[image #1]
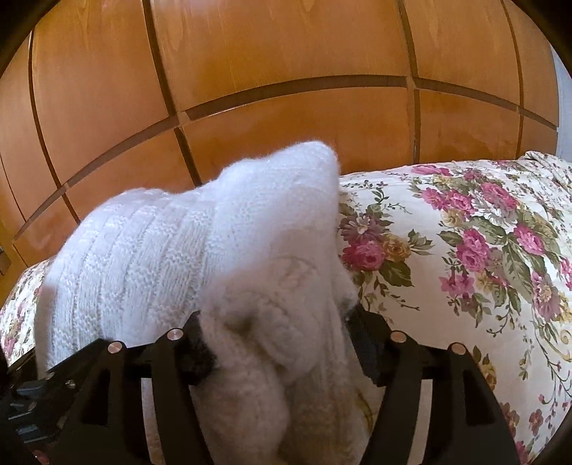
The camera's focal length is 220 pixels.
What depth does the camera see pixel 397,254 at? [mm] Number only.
157

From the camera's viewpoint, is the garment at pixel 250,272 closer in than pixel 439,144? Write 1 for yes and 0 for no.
1

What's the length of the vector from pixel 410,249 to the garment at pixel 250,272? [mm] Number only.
134

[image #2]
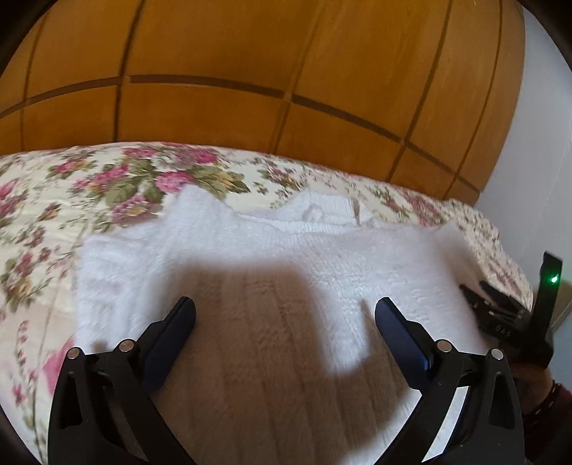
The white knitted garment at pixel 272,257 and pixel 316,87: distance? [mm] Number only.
457

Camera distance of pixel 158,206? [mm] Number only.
209

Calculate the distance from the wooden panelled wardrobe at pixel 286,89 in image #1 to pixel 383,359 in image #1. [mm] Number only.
329

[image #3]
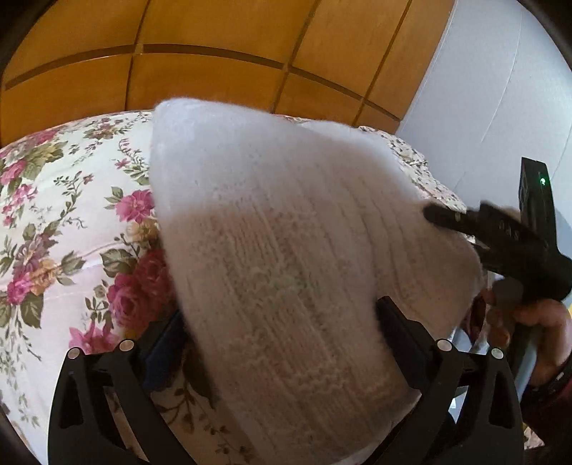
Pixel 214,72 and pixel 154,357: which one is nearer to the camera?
pixel 154,357

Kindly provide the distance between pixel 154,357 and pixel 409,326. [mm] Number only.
106

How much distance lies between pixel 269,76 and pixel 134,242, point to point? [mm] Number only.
550

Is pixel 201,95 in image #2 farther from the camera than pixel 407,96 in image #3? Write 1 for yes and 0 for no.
0

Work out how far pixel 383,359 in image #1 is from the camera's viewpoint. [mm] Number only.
70

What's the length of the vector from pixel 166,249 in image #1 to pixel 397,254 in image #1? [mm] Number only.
166

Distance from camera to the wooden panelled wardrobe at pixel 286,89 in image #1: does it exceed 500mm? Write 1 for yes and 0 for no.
0

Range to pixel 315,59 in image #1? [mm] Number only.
233

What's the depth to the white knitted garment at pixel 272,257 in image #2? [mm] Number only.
153

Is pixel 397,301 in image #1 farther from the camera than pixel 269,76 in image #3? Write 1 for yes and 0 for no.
0

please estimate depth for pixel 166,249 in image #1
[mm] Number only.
122

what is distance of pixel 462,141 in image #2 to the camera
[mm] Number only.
594

